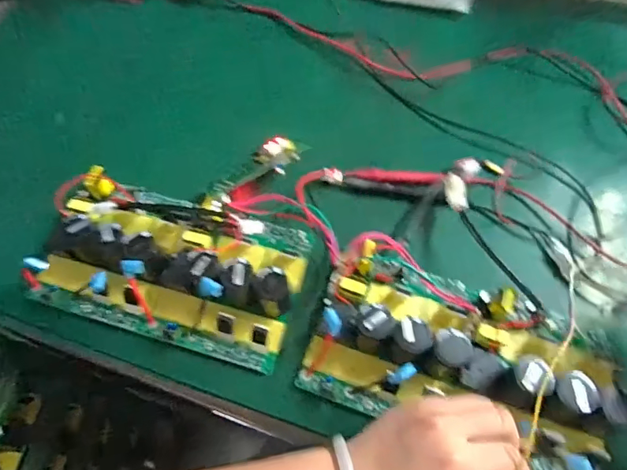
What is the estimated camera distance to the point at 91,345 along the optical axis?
453mm

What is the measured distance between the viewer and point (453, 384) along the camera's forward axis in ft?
1.352

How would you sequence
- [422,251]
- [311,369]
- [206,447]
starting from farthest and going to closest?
[206,447], [422,251], [311,369]

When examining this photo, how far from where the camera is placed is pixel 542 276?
459mm

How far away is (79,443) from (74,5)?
0.623 m

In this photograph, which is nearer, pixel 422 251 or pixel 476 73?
pixel 422 251

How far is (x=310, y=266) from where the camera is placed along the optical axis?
464mm

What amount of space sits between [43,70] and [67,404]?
46.0 cm

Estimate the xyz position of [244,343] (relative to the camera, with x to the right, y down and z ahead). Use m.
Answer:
(-0.061, 0.096, 0.428)

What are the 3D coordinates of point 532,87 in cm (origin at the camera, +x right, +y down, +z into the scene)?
(22.7, -15.3, 51.8)

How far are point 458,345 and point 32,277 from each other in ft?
1.260

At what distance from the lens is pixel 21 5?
61.7cm

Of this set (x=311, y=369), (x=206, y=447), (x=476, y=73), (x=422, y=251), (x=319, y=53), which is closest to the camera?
(x=311, y=369)

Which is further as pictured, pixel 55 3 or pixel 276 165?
pixel 55 3

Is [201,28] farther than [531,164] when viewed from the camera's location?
Yes

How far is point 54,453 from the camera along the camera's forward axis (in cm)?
66.6

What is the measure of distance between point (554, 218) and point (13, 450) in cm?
66.4

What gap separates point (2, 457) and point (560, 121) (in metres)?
0.730

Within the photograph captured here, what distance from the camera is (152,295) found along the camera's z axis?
450 millimetres

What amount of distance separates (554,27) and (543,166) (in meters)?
0.220

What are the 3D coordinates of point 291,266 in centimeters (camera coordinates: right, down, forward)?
(-2.1, 3.1, 46.7)

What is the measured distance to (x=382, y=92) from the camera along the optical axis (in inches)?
22.06

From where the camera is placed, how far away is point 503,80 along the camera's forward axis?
52.4cm
